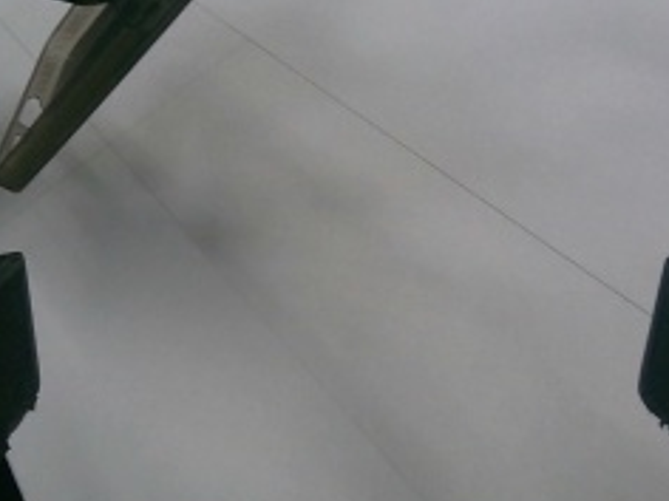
How far does the surface at (418, 103) lie from the point of view of this shot? Give it in mm.
272 mm
Is the surface at (24, 15) in excess of 200 mm from the lens? Reply YES or NO.
YES
Is the surface at (511, 75) located more distant from the camera compared to the surface at (83, 94)? Reply YES or NO.
YES
What is the depth value of the surface at (131, 227)? Give it in mm.
270 mm
How far off is the surface at (415, 225) from whoever took this picture? Give it in mm.
239 mm
Tell me the distance between the camera and the surface at (32, 18). Give it in mm.
382 mm
